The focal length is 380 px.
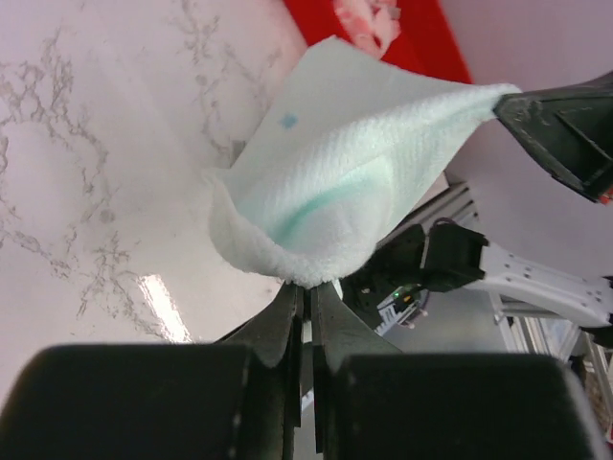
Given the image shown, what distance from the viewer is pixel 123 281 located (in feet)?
1.200

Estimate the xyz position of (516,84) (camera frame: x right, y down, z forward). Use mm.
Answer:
(365, -262, 664)

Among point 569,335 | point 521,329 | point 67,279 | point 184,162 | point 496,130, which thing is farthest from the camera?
point 569,335

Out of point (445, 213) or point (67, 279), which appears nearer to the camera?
point (67, 279)

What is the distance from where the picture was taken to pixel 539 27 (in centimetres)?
60.7

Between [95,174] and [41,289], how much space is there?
115 mm

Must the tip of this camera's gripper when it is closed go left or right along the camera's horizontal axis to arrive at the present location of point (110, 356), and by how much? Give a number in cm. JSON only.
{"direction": "left", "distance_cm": 1.7}

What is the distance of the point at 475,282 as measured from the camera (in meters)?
0.492

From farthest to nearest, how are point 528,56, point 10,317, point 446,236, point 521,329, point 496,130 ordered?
point 521,329 > point 496,130 > point 528,56 > point 446,236 > point 10,317

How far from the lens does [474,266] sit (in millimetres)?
488

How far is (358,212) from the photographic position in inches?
6.04

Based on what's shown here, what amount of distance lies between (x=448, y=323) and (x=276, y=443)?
69.8 cm

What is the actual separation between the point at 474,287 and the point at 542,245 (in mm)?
342

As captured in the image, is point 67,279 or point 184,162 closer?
point 67,279

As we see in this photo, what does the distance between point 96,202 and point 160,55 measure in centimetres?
18.2

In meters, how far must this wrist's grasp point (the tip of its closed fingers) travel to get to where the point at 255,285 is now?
0.318

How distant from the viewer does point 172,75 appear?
0.420 meters

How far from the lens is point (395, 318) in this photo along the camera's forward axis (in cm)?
60.4

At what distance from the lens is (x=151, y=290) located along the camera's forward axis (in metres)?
0.382

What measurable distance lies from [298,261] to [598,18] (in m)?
0.691

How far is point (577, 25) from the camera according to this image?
575 millimetres

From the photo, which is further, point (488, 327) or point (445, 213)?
point (488, 327)

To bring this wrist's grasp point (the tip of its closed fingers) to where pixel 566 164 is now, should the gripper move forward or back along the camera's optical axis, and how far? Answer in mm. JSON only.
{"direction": "forward", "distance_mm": 96}

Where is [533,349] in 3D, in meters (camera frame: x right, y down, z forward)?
(0.538, 0.286, 0.906)

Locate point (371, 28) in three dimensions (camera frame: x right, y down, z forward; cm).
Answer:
(8.8, -30.2, 55.3)

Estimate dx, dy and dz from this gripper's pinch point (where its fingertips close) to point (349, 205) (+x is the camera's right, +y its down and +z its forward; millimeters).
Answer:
(17, -29, 5)

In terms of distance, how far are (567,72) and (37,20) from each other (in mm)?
723
